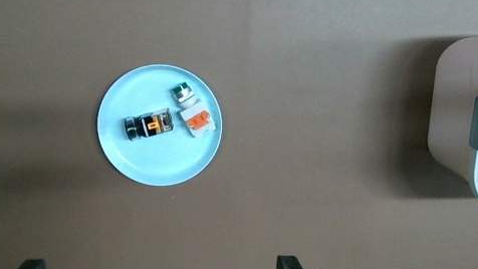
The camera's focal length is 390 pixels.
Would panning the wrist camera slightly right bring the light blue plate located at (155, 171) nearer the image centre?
no
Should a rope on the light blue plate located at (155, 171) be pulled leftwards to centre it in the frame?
no
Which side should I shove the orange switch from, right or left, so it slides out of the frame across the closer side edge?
right
